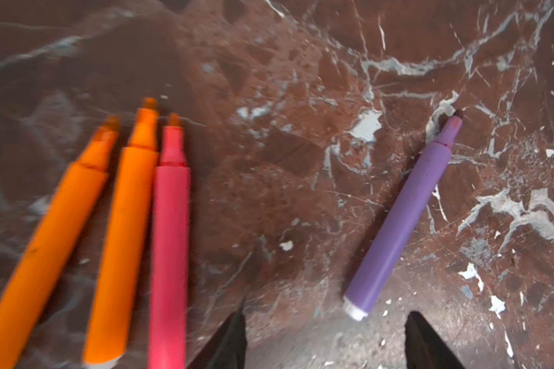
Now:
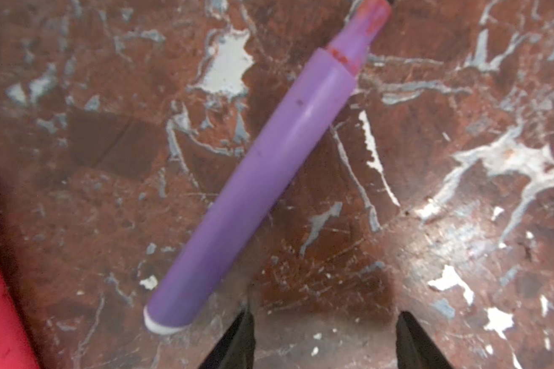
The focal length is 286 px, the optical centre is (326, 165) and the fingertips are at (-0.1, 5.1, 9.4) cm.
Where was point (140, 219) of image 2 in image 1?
[293, 201]
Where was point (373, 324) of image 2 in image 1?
[423, 297]
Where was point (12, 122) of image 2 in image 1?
[233, 127]
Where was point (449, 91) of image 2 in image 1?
[476, 163]
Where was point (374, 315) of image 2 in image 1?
[425, 291]
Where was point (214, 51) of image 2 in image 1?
[362, 117]
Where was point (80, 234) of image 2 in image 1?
[250, 203]
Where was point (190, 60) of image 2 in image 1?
[348, 118]
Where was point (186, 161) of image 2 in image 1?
[332, 171]
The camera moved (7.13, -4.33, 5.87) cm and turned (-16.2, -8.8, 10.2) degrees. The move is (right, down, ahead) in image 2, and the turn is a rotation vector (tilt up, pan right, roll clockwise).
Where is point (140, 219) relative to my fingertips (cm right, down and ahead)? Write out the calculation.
Match in image 1: (293, 201)
Lens distortion: small
Without the rotation = (293, 201) rotated by (16.2, 8.8, -10.2) degrees = (337, 121)
Parallax in x = 337 - 140 = 197 px
Pixels from centre = 337 - 326 = 11 px
Depth = (focal length × move right - pixels from centre × move ahead) / parallax = (286 × 7.13 - 11 × 5.87) / 197 = (2039.18 - 64.57) / 197 = 1974.61 / 197 = 10.0 cm
Right of the camera = (x - centre x) × depth / focal length = (140 - 326) × 10.0 / 286 = -6.5 cm
Down from the camera = (y - centre y) × depth / focal length = (219 - 165) × 10.0 / 286 = 1.9 cm
Offset = (right, down, depth) - fingertips = (-6.5, 1.9, 10.0) - (-0.1, 5.1, 9.4) = (-6.4, -3.2, 0.6) cm
Is that point where the fingertips would close? no
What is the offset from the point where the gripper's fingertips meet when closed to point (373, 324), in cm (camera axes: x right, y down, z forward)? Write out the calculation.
Match in image 1: (423, 297)
Lens distortion: small
Without the rotation = (423, 297) rotated by (16.2, 8.8, -10.2) degrees = (480, 192)
Parallax in y = 192 - 324 = -132 px
Pixels from centre = 192 - 165 = 27 px
Depth = (focal length × move down - pixels from centre × move ahead) / parallax = (286 × (-4.33) - 27 × 5.87) / (-132) = (-1238.38 - 158.49) / (-132) = -1396.87 / (-132) = 10.6 cm
Right of the camera ≈ 1.8 cm
Down from the camera ≈ 5.5 cm
Offset = (right, down, depth) - fingertips = (1.8, 5.5, 10.6) - (-0.1, 5.1, 9.4) = (1.9, 0.4, 1.2) cm
Is that point where the fingertips would close? maybe
